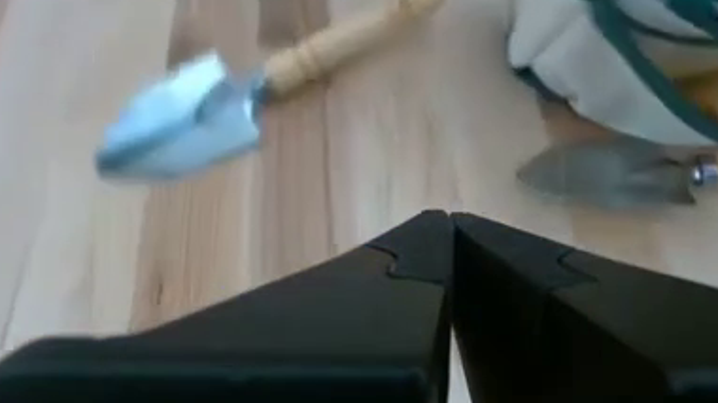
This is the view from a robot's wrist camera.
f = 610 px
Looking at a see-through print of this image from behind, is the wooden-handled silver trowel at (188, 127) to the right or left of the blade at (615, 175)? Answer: Right
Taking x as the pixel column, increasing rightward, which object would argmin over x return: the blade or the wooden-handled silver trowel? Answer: The wooden-handled silver trowel
